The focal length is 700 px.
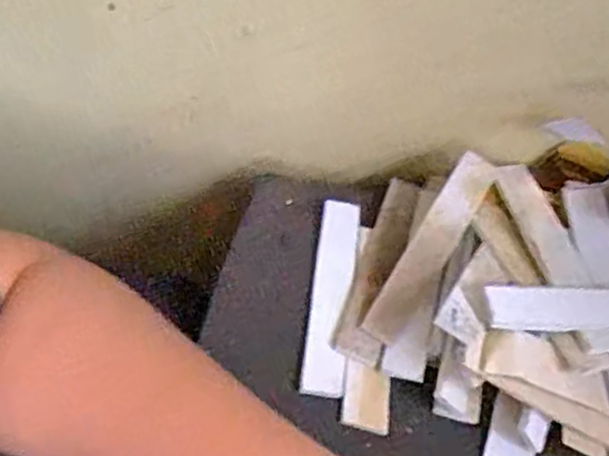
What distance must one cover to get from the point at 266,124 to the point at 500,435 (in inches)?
7.95

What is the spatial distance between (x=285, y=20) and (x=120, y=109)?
0.476 ft

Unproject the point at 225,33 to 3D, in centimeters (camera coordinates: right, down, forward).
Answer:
(-4.1, -10.1, 35.0)

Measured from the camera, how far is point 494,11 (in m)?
0.296

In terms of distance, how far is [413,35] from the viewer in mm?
312

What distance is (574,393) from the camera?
0.323m

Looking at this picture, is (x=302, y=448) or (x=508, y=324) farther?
(x=508, y=324)

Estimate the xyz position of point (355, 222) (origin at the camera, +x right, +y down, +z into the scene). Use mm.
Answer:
(28, -4, 385)

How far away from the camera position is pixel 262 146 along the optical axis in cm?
41.0

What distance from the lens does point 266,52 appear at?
34.9 cm

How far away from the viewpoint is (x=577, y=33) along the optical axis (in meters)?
0.299

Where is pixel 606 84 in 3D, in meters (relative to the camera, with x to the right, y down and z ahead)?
(0.137, -0.066, 0.316)

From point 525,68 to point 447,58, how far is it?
36 millimetres

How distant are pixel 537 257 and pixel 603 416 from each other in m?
0.077

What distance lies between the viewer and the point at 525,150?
36.3cm

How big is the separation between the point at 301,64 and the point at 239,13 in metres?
0.041

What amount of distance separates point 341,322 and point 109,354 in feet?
0.379

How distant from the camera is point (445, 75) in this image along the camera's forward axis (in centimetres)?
33.0

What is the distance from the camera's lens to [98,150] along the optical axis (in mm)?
453
